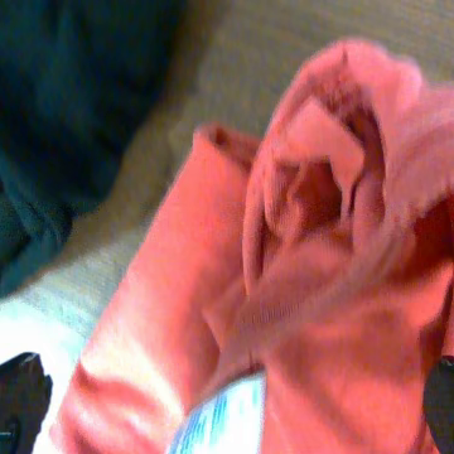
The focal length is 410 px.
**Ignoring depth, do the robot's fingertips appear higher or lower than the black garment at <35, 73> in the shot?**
lower

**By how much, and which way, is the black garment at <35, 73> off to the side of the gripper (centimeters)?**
9.3 to the left

